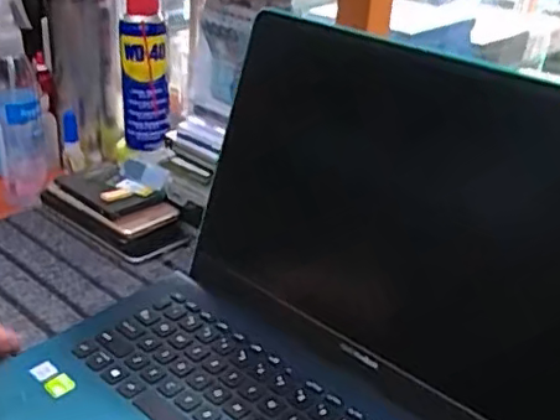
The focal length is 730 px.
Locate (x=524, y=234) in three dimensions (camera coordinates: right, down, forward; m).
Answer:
(0.220, 0.025, 0.685)

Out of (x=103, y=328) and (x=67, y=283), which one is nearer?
(x=103, y=328)

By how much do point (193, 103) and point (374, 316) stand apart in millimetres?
292

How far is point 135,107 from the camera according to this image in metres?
0.792

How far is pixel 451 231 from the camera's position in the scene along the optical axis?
0.708m

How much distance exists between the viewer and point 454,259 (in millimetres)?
727

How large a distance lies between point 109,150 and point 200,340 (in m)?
0.364

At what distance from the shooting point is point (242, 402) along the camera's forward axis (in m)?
0.483

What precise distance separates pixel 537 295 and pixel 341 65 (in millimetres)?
303

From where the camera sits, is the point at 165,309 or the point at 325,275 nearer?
the point at 165,309

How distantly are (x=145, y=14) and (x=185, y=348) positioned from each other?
15.63 inches

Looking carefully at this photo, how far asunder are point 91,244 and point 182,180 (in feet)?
0.365

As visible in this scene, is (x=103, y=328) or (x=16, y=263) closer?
(x=103, y=328)

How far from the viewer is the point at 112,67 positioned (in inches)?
32.65

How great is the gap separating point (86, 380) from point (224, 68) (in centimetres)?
33.6

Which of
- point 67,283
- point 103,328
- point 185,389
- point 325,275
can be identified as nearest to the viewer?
point 185,389

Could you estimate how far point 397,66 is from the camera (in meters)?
0.550

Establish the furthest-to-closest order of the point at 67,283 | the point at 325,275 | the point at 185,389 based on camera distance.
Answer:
the point at 325,275 > the point at 67,283 > the point at 185,389

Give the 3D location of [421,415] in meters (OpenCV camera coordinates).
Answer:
(0.093, 0.137, 0.482)

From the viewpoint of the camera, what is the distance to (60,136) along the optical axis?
80.7 centimetres

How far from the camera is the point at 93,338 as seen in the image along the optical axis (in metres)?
0.534

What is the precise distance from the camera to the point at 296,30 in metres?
0.536

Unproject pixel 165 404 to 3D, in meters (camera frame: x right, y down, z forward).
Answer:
(-0.079, 0.133, 0.482)
